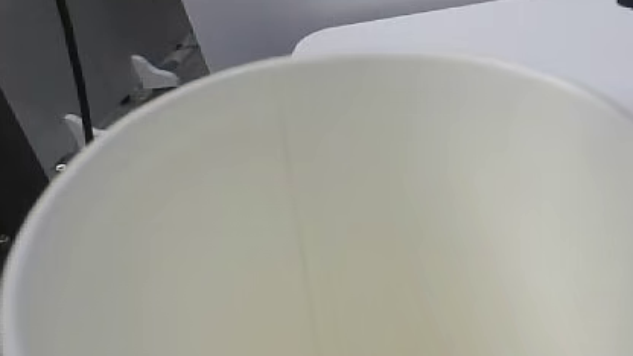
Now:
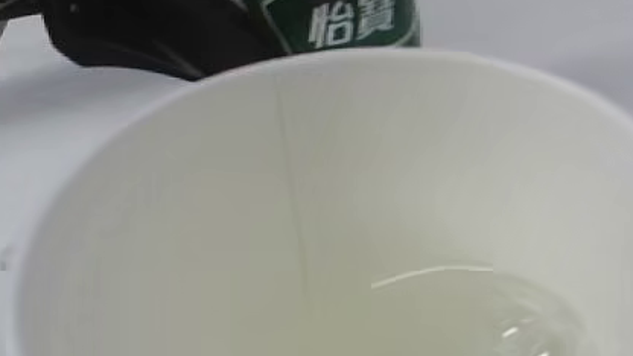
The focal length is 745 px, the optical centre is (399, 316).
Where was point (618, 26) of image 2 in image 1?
out of view
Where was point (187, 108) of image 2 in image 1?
moved
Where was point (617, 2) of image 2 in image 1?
out of view
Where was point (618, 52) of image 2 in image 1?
out of view
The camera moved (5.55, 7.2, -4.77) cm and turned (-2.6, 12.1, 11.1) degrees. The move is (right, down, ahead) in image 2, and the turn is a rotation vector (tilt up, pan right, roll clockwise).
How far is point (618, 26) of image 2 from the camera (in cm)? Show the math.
In image 1: out of view, so can't triangulate
Depth by eye ~ 41.7 cm
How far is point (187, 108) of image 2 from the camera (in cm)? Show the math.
In image 1: it moved, so can't triangulate
Depth by eye ~ 10.0 cm
